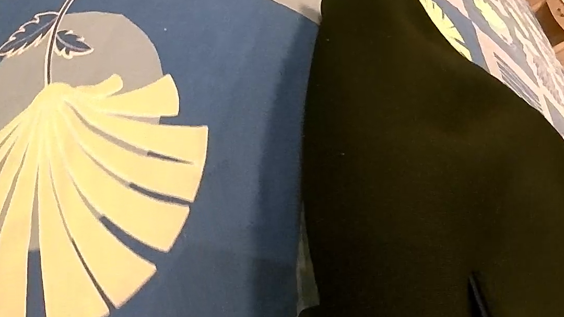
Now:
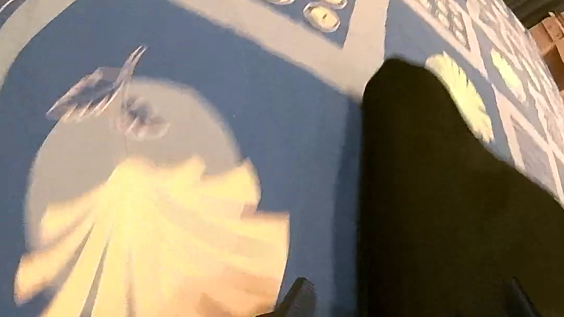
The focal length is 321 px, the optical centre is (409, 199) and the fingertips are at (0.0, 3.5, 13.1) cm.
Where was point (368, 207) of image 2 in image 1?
[309, 114]
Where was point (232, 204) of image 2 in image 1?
[146, 118]
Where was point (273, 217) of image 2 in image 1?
[190, 129]
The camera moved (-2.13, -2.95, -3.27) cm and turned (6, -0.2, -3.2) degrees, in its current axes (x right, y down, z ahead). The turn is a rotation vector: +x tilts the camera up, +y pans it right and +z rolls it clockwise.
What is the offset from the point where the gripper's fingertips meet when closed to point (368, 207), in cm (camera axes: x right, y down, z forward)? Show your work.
In image 1: (309, 114)
Lens distortion: small
Without the rotation = (309, 114) rotated by (-6, 0.2, 3.2) degrees = (316, 144)
Parallax in y = 144 − 207 = -63 px
Pixels from centre = 144 − 199 = -55 px
Depth = (focal length × move down − pixels from centre × move ahead) ÷ parallax = (321 × (-2.95) − (-55) × (-3.27)) ÷ (-63) = (-946.95 − 179.85) ÷ (-63) = -1126.8 ÷ (-63) = 17.9 cm
Right of the camera = (x − centre x) × depth ÷ focal length = (368 − 409) × 17.9 ÷ 321 = -2.3 cm
Down from the camera = (y − centre y) × depth ÷ focal length = (207 − 199) × 17.9 ÷ 321 = 0.4 cm
Offset = (right, down, depth) − fingertips = (-2.3, 0.4, 17.9) − (0.0, 3.5, 13.1) = (-2.3, -3.1, 4.8) cm
If I closed now, would that point be between the fingertips? no
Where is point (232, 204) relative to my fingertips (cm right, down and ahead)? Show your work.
In image 1: (146, 118)
Lens distortion: too large to triangulate
Depth ≈ 12.5 cm
Right of the camera ≈ -7.8 cm
Down from the camera ≈ 0.3 cm
Offset = (right, down, depth) − fingertips = (-7.8, 0.3, 12.5) − (0.0, 3.5, 13.1) = (-7.8, -3.2, -0.6) cm
If I closed now, would that point be between the fingertips? no
